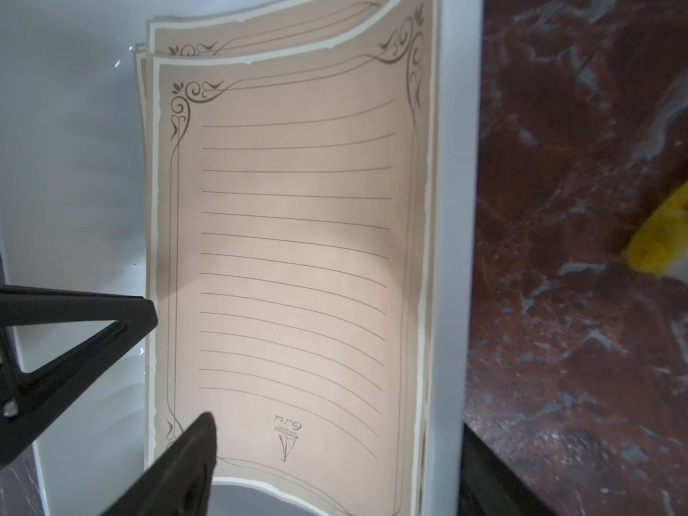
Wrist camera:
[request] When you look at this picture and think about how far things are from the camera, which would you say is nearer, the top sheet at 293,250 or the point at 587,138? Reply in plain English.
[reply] Between the top sheet at 293,250 and the point at 587,138, the one more in the foreground is the point at 587,138.
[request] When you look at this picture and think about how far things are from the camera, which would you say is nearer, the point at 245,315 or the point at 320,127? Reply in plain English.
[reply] Between the point at 245,315 and the point at 320,127, the one more in the foreground is the point at 320,127.
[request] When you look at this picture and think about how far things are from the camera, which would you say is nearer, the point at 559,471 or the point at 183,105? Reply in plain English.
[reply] Between the point at 559,471 and the point at 183,105, the one more in the foreground is the point at 559,471.
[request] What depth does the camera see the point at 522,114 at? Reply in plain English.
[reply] Seen from the camera, the point at 522,114 lies at a depth of 0.125 m.
